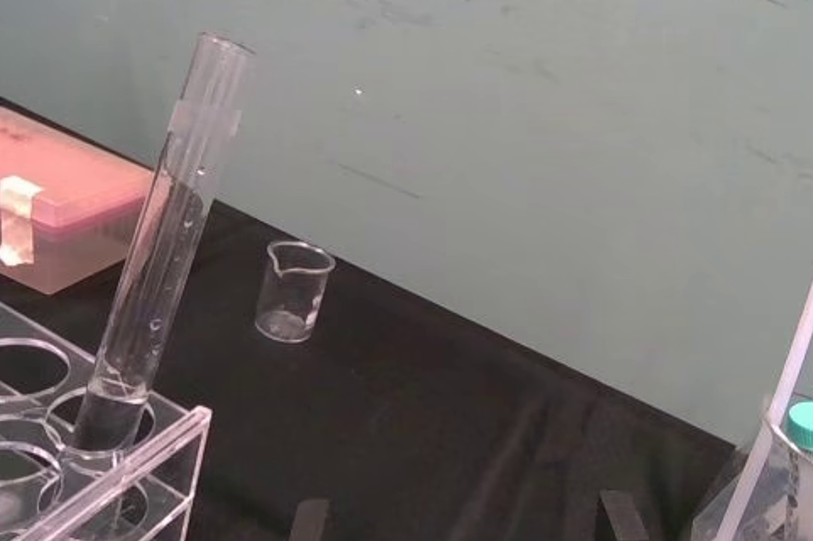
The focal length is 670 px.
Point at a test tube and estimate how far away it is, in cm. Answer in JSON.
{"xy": [203, 127], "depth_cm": 18.7}
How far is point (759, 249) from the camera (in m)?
0.670
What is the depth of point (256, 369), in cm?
36.5
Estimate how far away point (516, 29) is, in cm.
67.9
